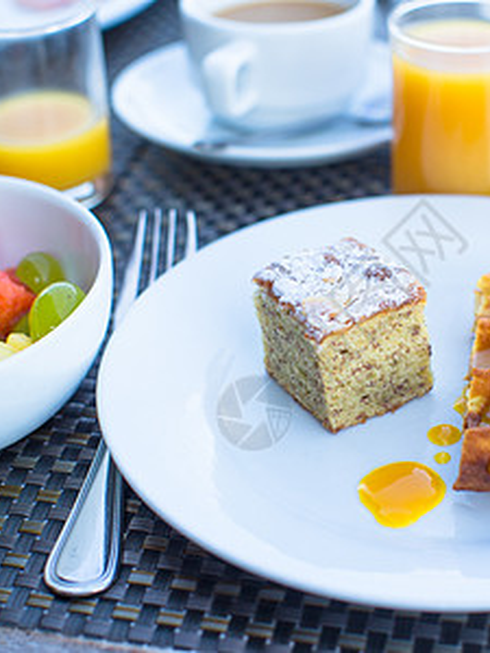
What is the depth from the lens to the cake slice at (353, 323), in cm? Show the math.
Edges: (342, 238), (342, 430)
True size across the line of sight ≈ 7.7 cm
Apparent size = 430 - 238 = 192 px
Focal length ≈ 1390 px
Depth = focal length * true size / apparent size = 1390 * 7.7 / 192 = 55.7 cm
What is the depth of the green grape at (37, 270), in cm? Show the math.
Edges: (18, 281), (58, 261)
True size across the line of sight ≈ 1.9 cm
Apparent size = sqrt((58 - 18)^2 + (281 - 261)^2) = 45 px
Depth = focal length * true size / apparent size = 1390 * 1.9 / 45 = 58.7 cm
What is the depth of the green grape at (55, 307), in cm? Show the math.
Edges: (27, 333), (78, 287)
True size across the line of sight ≈ 2.7 cm
Apparent size = sqrt((78 - 27)^2 + (333 - 287)^2) = 69 px
Depth = focal length * true size / apparent size = 1390 * 2.7 / 69 = 54.4 cm
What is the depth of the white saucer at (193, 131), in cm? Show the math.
Edges: (112, 99), (391, 112)
True size across the line of sight ≈ 14.6 cm
Apparent size = sqrt((391 - 112)^2 + (112 - 99)^2) = 279 px
Depth = focal length * true size / apparent size = 1390 * 14.6 / 279 = 72.7 cm
